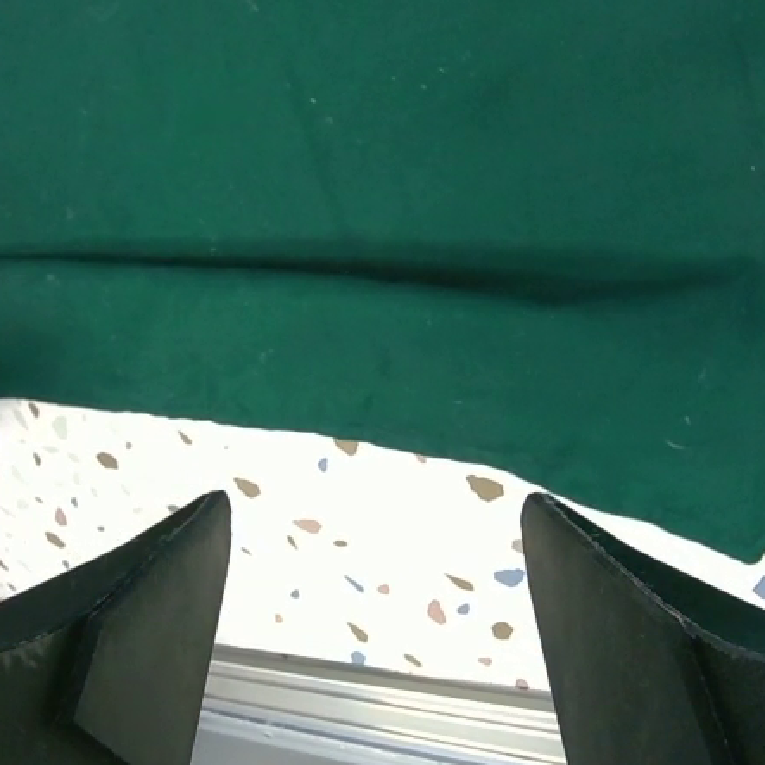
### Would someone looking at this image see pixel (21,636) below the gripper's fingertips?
yes

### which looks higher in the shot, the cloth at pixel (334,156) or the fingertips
the cloth at pixel (334,156)

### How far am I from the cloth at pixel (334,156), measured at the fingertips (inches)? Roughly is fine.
7

